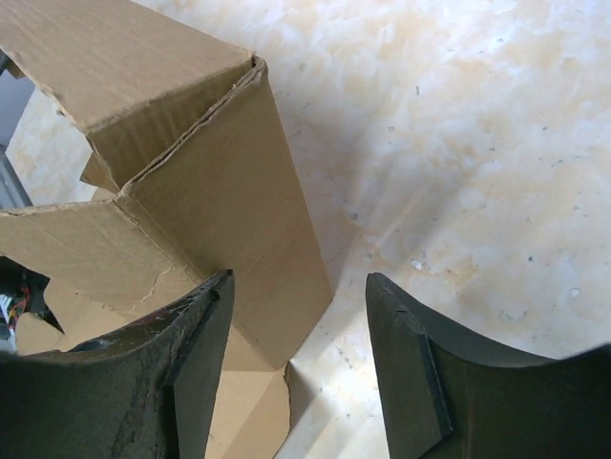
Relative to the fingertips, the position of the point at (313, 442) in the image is lower.
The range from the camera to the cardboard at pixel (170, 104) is 5 in.
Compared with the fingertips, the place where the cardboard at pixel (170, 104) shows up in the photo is higher.
